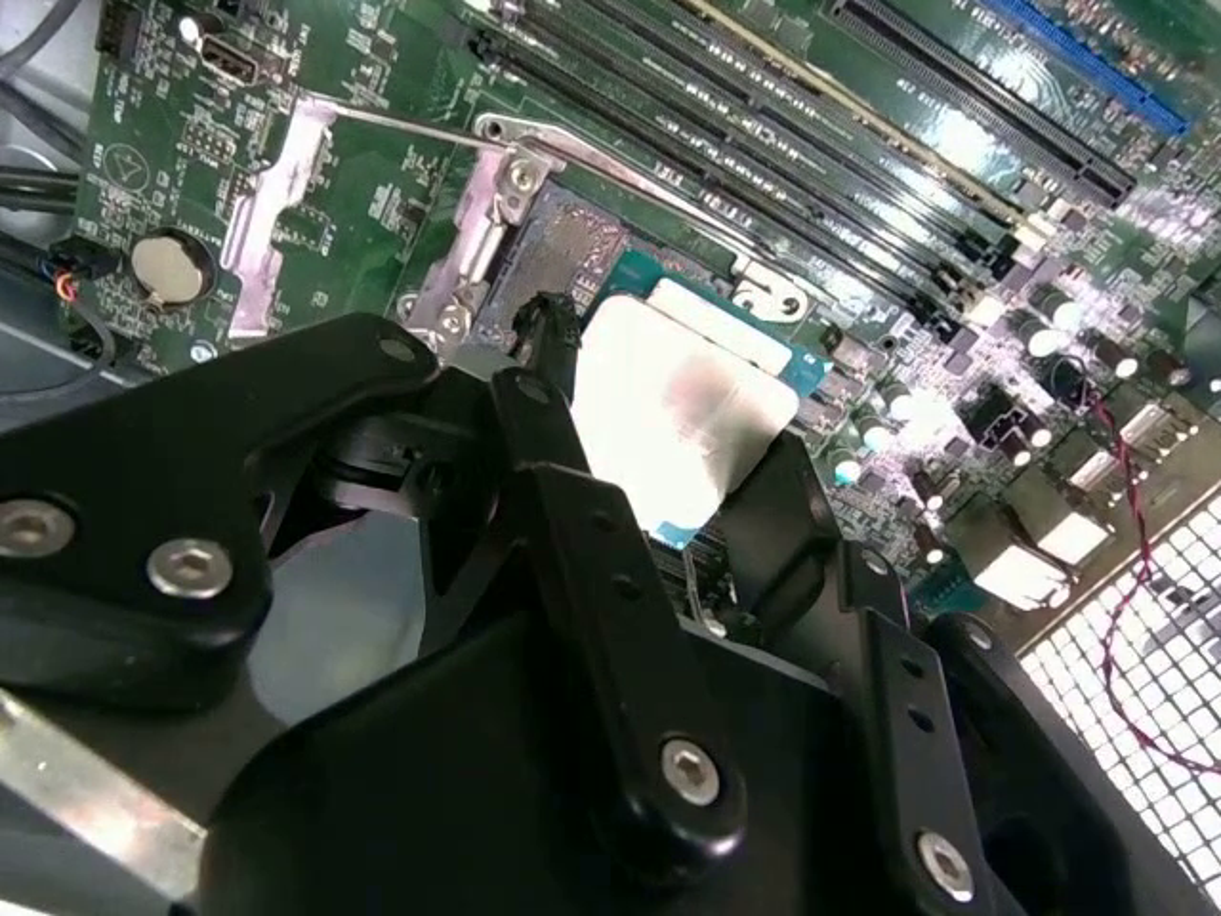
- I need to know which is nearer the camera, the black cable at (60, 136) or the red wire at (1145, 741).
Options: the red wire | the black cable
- the red wire
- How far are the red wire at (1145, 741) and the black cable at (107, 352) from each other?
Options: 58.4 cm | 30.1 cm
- 30.1 cm
